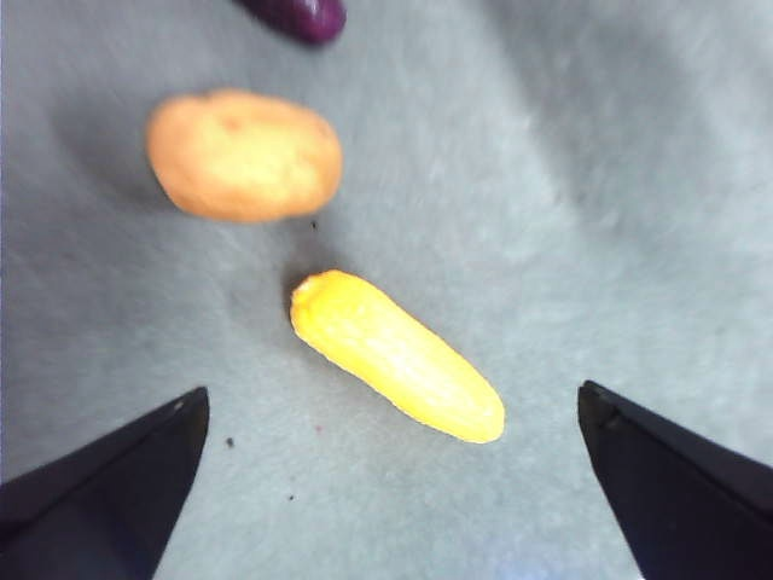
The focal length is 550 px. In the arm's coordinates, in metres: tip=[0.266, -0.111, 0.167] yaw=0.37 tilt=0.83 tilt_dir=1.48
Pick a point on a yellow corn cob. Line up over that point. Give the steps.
Yellow corn cob: pixel (342, 314)
Spot straight below the gripper: (255, 452)
Gap right in the picture ≈ 0.025 m
Gap up in the picture ≈ 0.059 m
Picture right, in the arm's axes = (cos(yaw), sin(yaw)) = (cos(0.37), sin(0.37)) = (0.932, 0.362)
Picture up, in the arm's axes = (-sin(yaw), cos(yaw)) = (-0.362, 0.932)
Move = gap right × picture right + gap up × picture up = 0.025 × (0.932, 0.362) + 0.059 × (-0.362, 0.932) = (0.002, 0.064) m
Target = tip + move = (0.266, -0.111) + (0.002, 0.064) = (0.268, -0.047) m
Length of the move = √(0.002² + 0.064²) = 0.064 m
Lined up before moving (within 0.02 m)? 0.064 ≥ 0.02, so no
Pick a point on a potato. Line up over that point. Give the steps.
Potato: pixel (237, 156)
Spot straight below the gripper: (255, 452)
Gap right in the picture ≈ -0.031 m
Gap up in the picture ≈ 0.121 m
Picture right, in the arm's axes = (cos(yaw), sin(yaw)) = (cos(0.37), sin(0.37)) = (0.932, 0.362)
Picture up, in the arm's axes = (-sin(yaw), cos(yaw)) = (-0.362, 0.932)
Move = gap right × picture right + gap up × picture up = -0.031 × (0.932, 0.362) + 0.121 × (-0.362, 0.932) = (-0.073, 0.102) m
Target = tip + move = (0.266, -0.111) + (-0.073, 0.102) = (0.193, -0.009) m
Length of the move = √((-0.073)² + 0.102²) = 0.125 m
Lined up before moving (within 0.02 m)? 0.125 ≥ 0.02, so no
